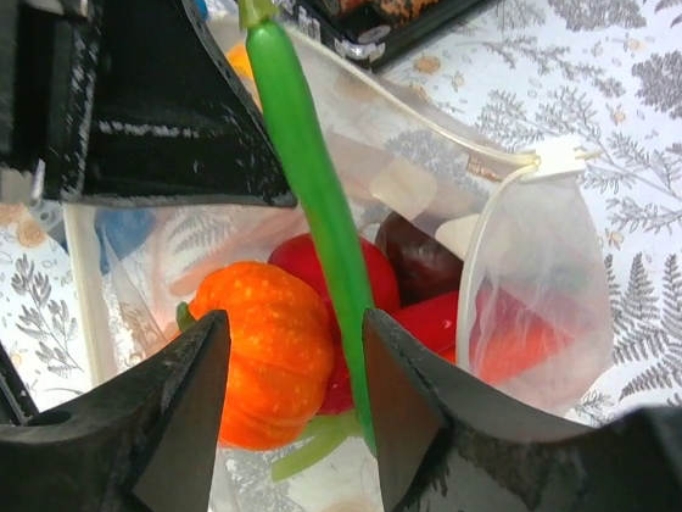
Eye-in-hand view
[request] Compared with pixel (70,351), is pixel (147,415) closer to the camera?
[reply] yes
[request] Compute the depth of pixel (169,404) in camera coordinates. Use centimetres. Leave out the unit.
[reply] 8.4
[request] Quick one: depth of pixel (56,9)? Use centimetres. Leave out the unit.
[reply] 11.2
